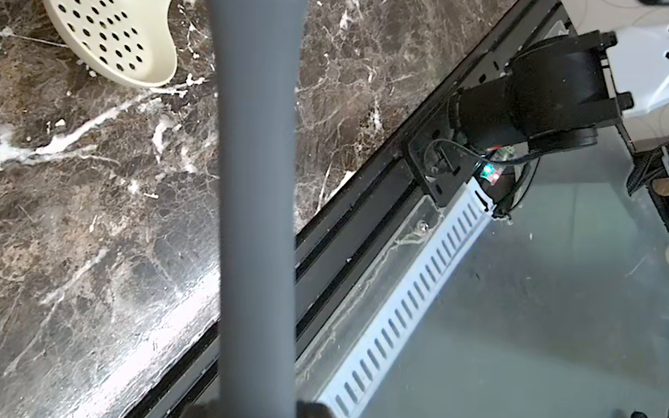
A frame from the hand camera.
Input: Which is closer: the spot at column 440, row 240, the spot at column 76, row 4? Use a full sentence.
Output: Measured from the camera, the closer of the spot at column 440, row 240 and the spot at column 76, row 4 is the spot at column 76, row 4.
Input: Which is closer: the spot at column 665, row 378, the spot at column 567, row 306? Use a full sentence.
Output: Measured from the camera, the closer of the spot at column 665, row 378 and the spot at column 567, row 306 is the spot at column 567, row 306.
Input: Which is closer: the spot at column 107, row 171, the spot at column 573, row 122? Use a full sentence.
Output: Measured from the camera, the closer of the spot at column 107, row 171 and the spot at column 573, row 122 is the spot at column 107, row 171.
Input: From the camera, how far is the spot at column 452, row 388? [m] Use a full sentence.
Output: The estimated depth of the spot at column 452, row 388 from the camera is 0.492 m.
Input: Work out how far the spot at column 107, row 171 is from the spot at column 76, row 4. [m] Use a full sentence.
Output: Going straight from the spot at column 107, row 171 to the spot at column 76, row 4 covers 0.099 m.
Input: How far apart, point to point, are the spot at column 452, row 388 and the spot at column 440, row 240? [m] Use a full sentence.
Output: Taking depth into account, the spot at column 452, row 388 and the spot at column 440, row 240 are 0.121 m apart.
